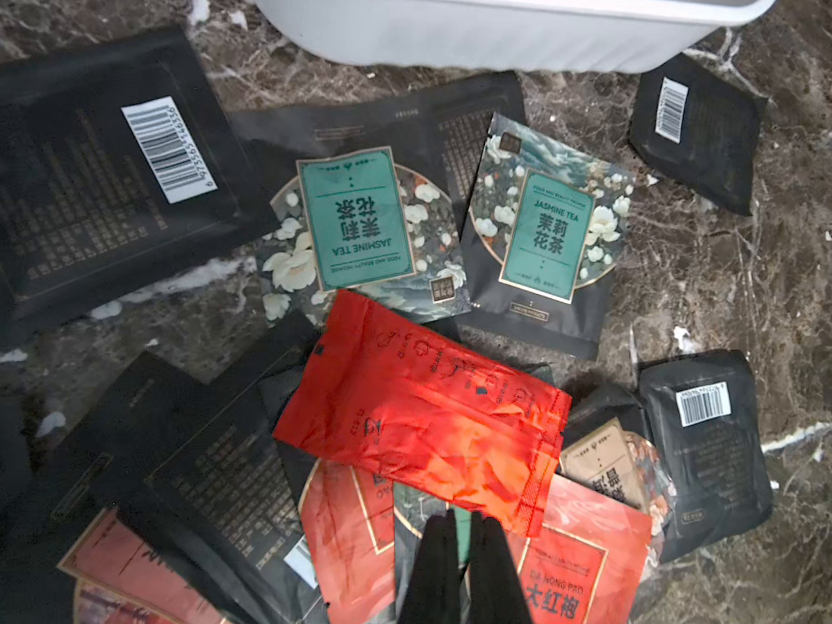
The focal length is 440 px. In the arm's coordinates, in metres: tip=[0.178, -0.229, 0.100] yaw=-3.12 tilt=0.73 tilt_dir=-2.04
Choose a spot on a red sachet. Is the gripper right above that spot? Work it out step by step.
Red sachet: pixel (424, 408)
Where the gripper would land: (407, 471)
Gap right in the picture ≈ 0.006 m
Gap up in the picture ≈ 0.021 m
Picture right, in the arm's axes = (cos(yaw), sin(yaw)) = (cos(-3.12), sin(-3.12)) = (-1.000, -0.022)
Picture up, in the arm's axes = (-sin(yaw), cos(yaw)) = (0.022, -1.000)
Move = gap right × picture right + gap up × picture up = 0.006 × (-1.000, -0.022) + 0.021 × (0.022, -1.000) = (-0.006, -0.021) m
Target = tip + move = (0.178, -0.229) + (-0.006, -0.021) = (0.172, -0.250) m
Length of the move = √((-0.006)² + (-0.021)²) = 0.022 m
Lined up (within 0.02 m)? 0.022 ≥ 0.02, so no
